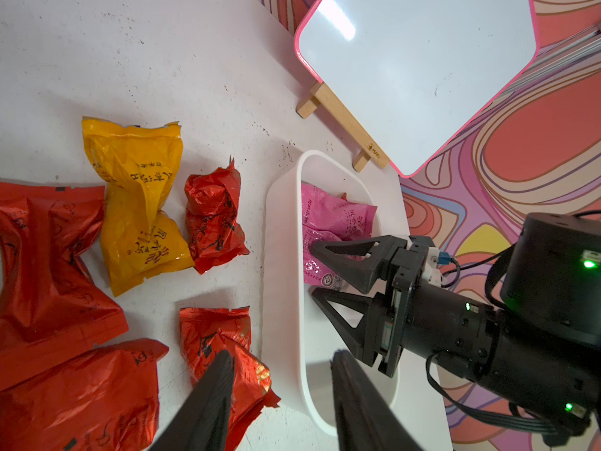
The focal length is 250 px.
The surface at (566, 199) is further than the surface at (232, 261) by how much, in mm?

282 mm

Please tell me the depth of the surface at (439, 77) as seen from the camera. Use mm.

417 mm

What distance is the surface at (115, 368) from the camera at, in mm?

129 mm

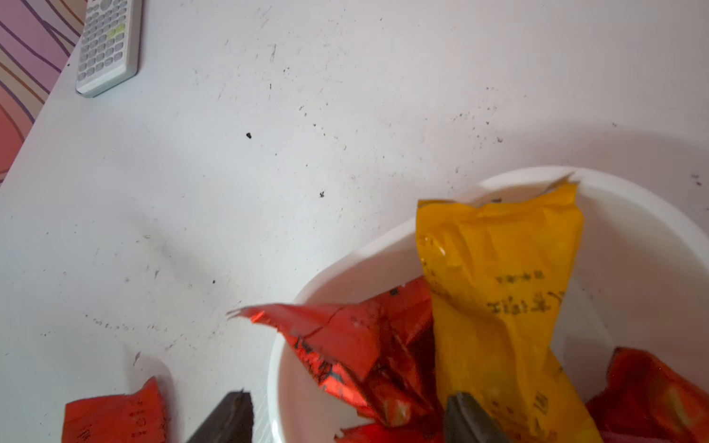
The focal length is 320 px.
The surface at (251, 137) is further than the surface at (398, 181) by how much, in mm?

52 mm

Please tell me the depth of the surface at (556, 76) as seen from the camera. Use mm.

188 mm

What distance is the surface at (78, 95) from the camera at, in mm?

369 mm

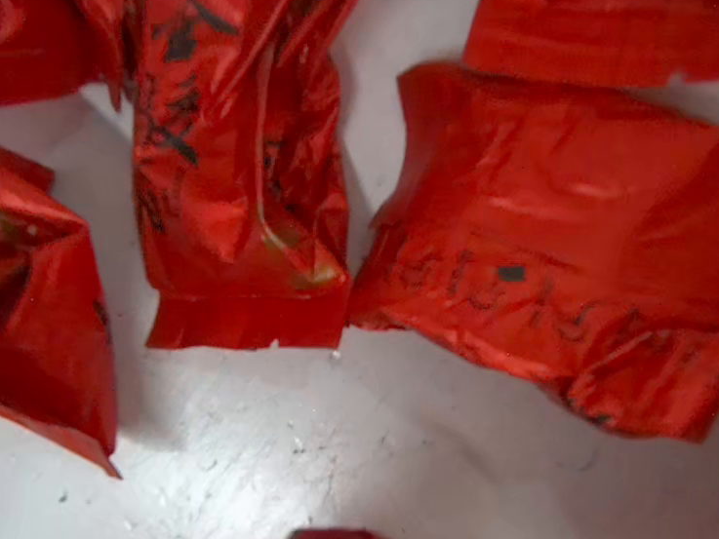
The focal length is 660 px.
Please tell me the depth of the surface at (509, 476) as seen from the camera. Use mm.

139 mm

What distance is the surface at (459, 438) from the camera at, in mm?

142 mm

